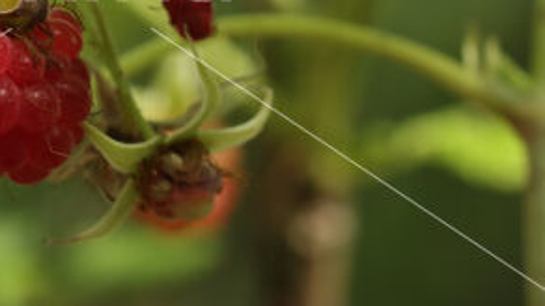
Pick the farther one: the raspberry located at column 6, row 94 or the green stem located at column 361, row 43. Return JSON.
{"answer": "green stem"}
